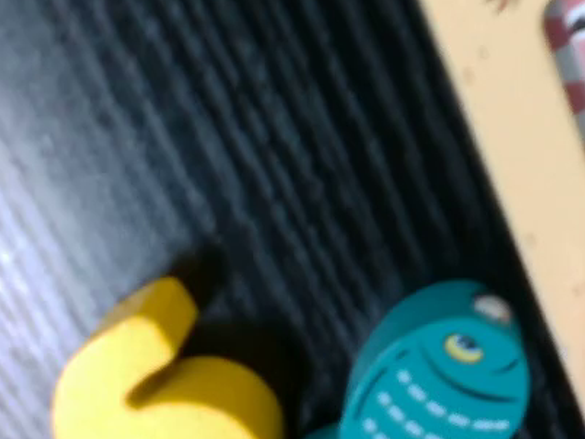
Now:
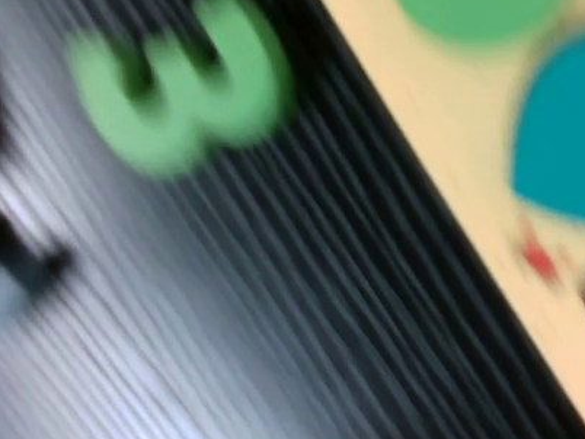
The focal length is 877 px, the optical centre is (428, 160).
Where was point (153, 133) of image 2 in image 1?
out of view
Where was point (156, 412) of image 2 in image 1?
out of view
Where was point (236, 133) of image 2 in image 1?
out of view
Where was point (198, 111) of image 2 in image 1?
out of view
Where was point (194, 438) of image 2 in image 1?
out of view
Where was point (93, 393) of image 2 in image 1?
out of view
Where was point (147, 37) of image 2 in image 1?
out of view
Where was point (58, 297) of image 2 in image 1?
out of view
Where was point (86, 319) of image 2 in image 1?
out of view
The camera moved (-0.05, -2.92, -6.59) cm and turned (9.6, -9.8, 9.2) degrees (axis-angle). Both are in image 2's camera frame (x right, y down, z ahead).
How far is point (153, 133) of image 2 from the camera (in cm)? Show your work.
Same point in image 1: out of view, so can't triangulate
Depth by eye ~ 19.1 cm
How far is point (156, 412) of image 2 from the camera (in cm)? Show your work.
Same point in image 1: out of view, so can't triangulate
Depth by eye ~ 20.8 cm
